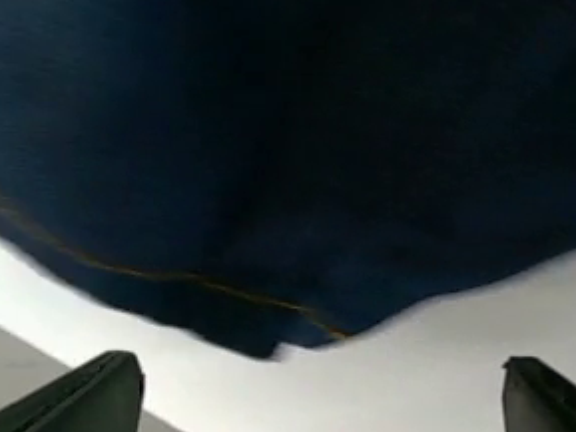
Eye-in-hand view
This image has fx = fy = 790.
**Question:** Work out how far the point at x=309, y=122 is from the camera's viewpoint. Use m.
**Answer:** 0.126 metres

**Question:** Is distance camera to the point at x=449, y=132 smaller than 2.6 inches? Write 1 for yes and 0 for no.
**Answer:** 0

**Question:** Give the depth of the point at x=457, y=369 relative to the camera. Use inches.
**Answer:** 7.7 inches

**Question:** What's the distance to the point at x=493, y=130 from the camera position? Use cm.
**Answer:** 12.4 centimetres

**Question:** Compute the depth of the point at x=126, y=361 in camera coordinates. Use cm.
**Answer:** 14.8 centimetres

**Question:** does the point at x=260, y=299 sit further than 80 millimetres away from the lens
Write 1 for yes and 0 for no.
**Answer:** 1

